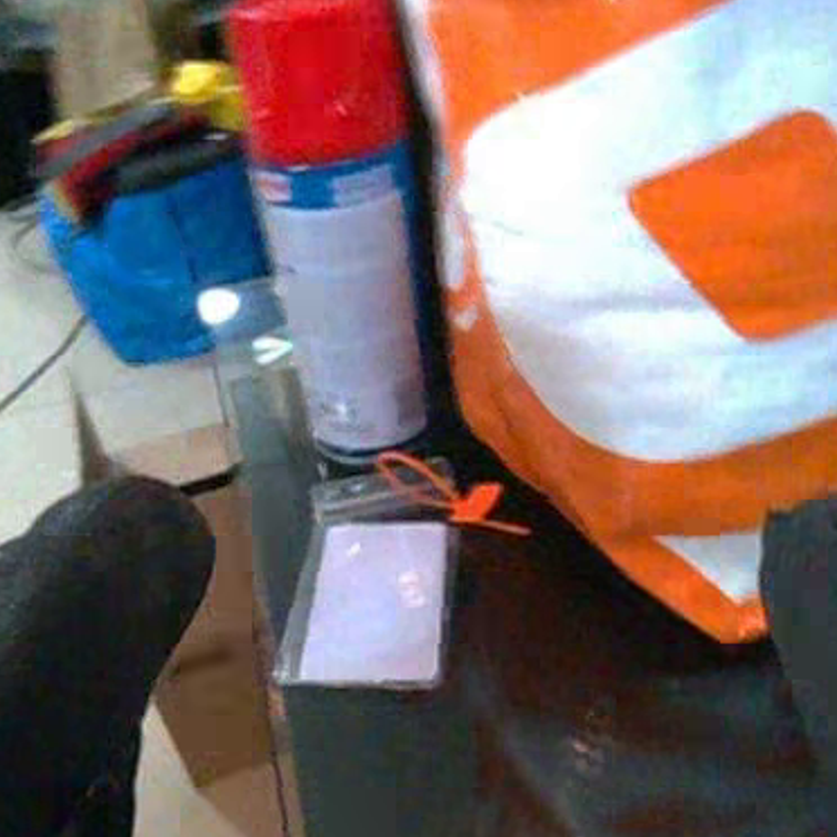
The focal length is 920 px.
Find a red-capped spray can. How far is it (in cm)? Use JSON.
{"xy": [313, 41], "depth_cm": 30.3}
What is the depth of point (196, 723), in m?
0.864
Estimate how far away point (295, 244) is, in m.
0.347
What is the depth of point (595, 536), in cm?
30.9
